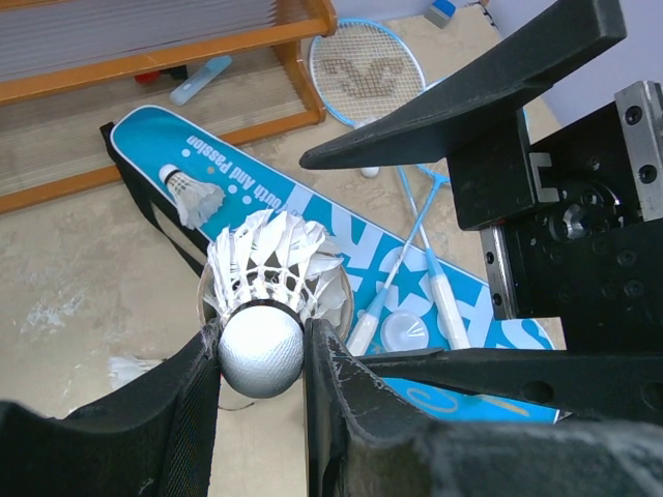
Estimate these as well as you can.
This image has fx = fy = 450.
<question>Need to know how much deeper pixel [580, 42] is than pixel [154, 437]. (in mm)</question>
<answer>Just about 76 millimeters.</answer>
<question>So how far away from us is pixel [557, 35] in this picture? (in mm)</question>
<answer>150 millimeters or so.</answer>
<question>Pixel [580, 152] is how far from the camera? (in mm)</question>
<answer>181 millimeters or so.</answer>
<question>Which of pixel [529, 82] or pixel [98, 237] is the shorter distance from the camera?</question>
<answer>Pixel [529, 82] is nearer the lens.</answer>
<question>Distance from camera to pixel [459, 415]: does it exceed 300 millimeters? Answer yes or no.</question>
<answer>yes</answer>
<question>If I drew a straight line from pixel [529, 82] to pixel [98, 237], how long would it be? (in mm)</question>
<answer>It's about 548 millimeters.</answer>
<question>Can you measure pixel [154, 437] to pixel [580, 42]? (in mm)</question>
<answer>161 millimeters</answer>
